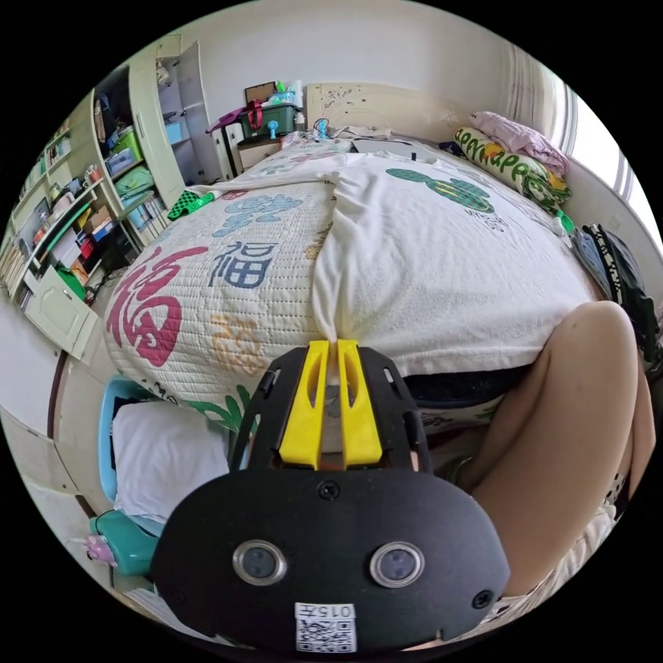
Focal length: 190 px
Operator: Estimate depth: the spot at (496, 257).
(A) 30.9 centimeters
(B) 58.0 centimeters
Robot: A
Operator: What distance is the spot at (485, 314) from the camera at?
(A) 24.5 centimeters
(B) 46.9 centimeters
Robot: A
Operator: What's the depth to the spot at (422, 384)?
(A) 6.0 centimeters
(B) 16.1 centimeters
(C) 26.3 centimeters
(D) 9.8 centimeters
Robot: C
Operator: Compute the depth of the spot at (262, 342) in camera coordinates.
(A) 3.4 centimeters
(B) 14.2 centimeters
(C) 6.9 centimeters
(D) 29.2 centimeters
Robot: D
